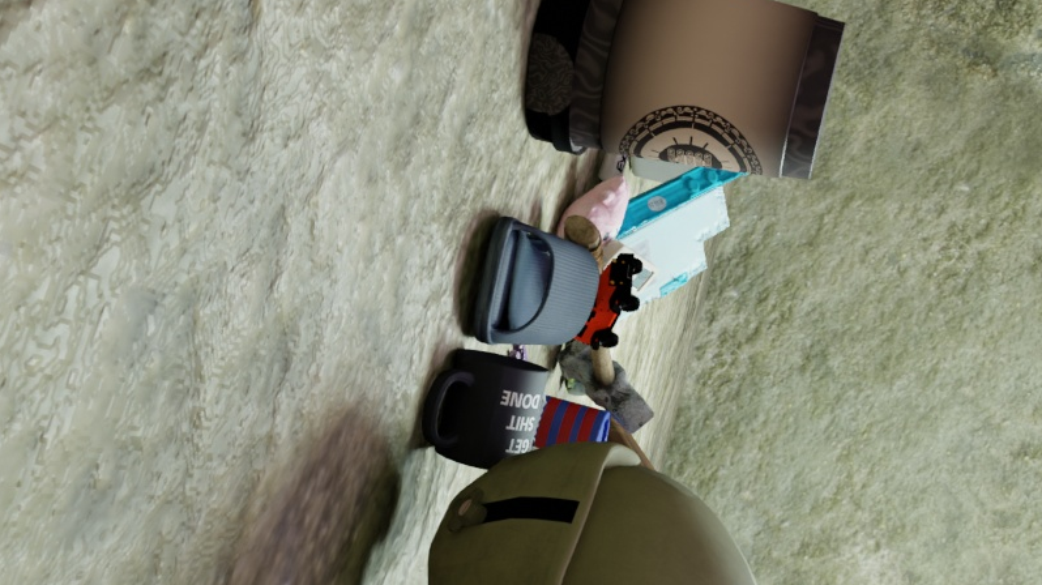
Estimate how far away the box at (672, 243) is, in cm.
133.1
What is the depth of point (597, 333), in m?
1.165
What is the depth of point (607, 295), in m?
1.040
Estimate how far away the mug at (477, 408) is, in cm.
89.3
